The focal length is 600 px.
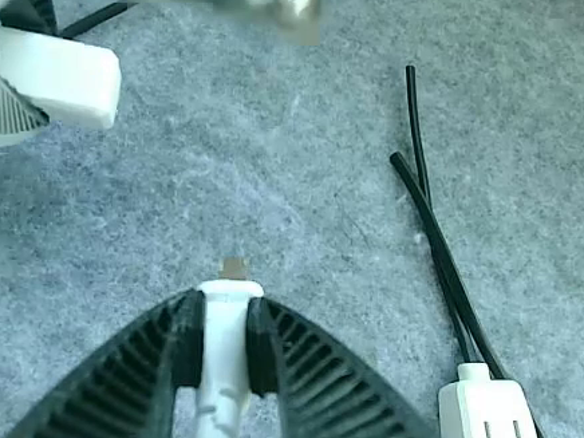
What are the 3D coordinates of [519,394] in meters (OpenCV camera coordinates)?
(0.083, 0.064, 0.227)

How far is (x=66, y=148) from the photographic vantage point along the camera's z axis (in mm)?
222

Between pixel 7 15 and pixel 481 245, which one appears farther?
pixel 481 245

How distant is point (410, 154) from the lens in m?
0.268

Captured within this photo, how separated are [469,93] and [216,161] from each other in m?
0.132

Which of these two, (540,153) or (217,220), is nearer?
(217,220)

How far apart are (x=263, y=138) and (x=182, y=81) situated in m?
0.041

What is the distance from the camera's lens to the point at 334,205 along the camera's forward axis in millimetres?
247

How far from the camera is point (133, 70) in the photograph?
24.0 centimetres

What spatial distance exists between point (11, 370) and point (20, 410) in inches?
0.51

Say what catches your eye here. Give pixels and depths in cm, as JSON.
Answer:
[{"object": "white two-prong plug", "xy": [219, 374], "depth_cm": 11.7}]

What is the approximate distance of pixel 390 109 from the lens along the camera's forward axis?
27.3 centimetres

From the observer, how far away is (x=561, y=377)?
0.254 metres

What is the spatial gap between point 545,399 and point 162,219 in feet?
0.550

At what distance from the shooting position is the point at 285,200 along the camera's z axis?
0.794 ft

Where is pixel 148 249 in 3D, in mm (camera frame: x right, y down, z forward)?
(-53, 11, 219)

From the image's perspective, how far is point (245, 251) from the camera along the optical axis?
9.03 inches

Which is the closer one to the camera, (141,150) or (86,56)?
(86,56)
